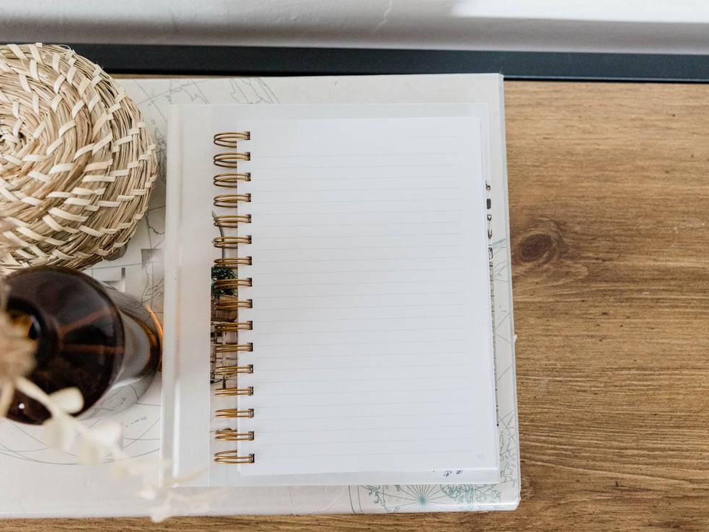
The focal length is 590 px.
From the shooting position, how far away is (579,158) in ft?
1.63

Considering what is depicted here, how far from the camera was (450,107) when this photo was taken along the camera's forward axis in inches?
18.4

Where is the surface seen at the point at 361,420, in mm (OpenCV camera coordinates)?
(5, 109, 416)

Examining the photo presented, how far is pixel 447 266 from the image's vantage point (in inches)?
17.0

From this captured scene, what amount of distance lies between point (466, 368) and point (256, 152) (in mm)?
219

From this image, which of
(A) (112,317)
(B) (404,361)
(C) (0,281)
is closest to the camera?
(C) (0,281)

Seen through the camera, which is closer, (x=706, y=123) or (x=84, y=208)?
(x=84, y=208)

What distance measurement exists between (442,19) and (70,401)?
0.45 metres

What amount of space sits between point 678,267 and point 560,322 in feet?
0.37

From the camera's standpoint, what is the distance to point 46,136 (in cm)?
34

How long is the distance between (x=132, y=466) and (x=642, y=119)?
48 centimetres

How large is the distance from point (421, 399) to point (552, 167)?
0.23 meters

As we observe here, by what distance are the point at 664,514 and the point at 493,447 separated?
0.17m

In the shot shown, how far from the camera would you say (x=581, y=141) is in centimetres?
50

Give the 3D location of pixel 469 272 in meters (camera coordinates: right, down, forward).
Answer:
(0.08, 0.00, 0.43)

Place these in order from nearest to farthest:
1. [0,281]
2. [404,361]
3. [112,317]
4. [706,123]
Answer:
[0,281] → [112,317] → [404,361] → [706,123]

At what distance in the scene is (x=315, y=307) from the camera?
423mm

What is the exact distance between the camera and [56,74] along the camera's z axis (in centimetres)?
35

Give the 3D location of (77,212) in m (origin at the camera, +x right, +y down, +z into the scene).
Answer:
(-0.16, -0.03, 0.34)

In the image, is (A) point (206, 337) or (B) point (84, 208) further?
(A) point (206, 337)

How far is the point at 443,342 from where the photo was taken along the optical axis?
43 cm

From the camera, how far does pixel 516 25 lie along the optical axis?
0.54m
